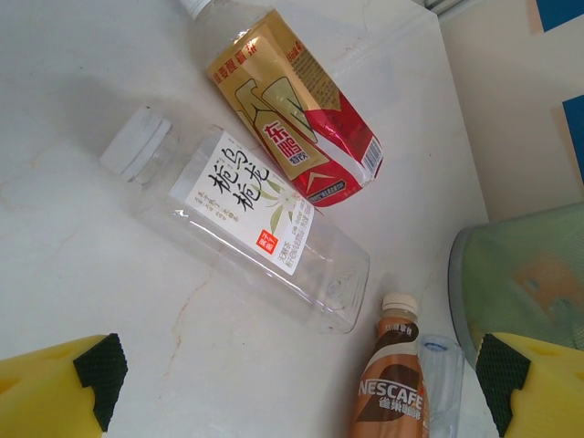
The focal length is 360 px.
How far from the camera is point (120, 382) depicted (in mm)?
96

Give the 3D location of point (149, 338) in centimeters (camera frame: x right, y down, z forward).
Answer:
(-8.3, 6.9, 20.6)

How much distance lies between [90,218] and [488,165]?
63.1cm

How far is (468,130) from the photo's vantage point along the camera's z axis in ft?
2.10

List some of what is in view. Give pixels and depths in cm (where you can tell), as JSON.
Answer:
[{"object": "bin", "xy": [511, 275], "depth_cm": 42.6}, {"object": "red-and-gold bottle", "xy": [297, 109], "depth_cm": 24.3}, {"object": "clear white-labelled bottle", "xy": [242, 224]}]

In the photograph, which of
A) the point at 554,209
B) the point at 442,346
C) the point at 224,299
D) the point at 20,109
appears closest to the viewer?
the point at 20,109

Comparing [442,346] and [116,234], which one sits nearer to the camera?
[116,234]

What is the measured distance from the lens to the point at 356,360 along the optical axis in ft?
1.04

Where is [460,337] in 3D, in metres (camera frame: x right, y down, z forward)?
(0.208, 0.147, 0.442)

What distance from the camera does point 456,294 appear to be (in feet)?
1.47

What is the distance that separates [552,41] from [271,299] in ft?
1.93

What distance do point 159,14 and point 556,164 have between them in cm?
59.4

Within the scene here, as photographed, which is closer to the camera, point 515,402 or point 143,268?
point 515,402

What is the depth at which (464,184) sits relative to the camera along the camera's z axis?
1.809 ft

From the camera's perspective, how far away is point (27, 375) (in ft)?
0.23

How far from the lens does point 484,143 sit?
62.4 cm

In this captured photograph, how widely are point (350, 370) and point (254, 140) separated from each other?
0.21 meters

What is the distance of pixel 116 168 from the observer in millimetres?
187
